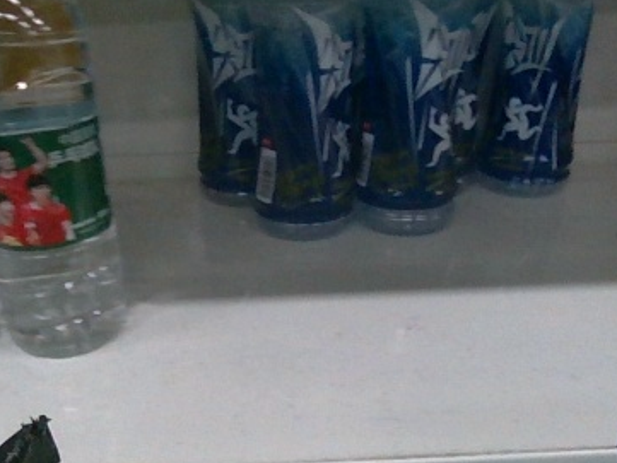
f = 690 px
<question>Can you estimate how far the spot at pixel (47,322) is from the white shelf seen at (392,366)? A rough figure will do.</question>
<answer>17 centimeters</answer>
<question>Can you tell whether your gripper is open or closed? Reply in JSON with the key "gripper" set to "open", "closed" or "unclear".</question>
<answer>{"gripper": "unclear"}</answer>
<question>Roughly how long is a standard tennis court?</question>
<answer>About 24 metres</answer>
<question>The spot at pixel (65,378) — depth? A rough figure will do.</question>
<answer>That's 33 centimeters.</answer>
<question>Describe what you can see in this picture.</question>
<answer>A clear bottle with a green label stands on the left of a white shelf, with a group of blue-wrapped bottles further back.</answer>
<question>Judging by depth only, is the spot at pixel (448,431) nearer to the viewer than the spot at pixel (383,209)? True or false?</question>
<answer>true</answer>
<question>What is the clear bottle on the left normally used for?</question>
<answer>It is normally used for holding drinking water.</answer>
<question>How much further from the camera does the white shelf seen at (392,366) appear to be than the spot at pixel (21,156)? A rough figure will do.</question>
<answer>4 centimeters, approximately.</answer>
